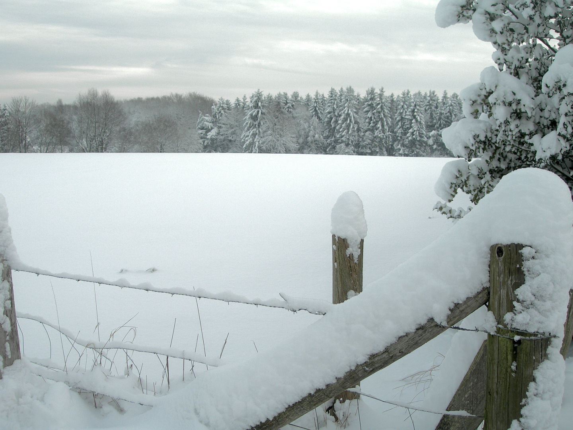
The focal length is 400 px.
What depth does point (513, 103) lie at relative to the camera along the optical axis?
3.04 meters

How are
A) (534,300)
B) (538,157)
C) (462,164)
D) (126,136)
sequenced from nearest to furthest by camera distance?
(534,300), (538,157), (462,164), (126,136)

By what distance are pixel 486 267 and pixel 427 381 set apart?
2.31m

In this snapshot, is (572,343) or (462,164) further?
(462,164)

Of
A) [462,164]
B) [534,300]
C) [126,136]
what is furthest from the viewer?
[126,136]

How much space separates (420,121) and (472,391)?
55.7 meters

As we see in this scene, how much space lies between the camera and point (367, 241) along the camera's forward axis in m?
7.85

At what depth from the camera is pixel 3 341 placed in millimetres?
1742

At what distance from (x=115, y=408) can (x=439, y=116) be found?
59.6m

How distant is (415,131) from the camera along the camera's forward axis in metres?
52.4

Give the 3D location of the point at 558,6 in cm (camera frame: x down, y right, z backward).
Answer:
(-158, 207, -303)

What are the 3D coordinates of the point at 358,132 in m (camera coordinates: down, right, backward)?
(-11.00, 9.67, -53.25)

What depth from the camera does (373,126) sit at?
53844 mm

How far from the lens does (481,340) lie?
1545 mm

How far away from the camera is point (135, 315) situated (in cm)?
445

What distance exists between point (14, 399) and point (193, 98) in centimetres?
6663

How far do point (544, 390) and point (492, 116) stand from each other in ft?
8.79

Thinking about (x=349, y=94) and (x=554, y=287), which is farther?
(x=349, y=94)

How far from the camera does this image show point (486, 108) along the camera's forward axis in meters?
3.27

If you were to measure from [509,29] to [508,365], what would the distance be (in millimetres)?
3043

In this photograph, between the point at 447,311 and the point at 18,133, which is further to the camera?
the point at 18,133

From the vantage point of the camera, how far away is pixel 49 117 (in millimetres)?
47719

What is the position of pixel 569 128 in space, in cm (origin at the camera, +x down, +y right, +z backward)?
(-61, 199, -280)
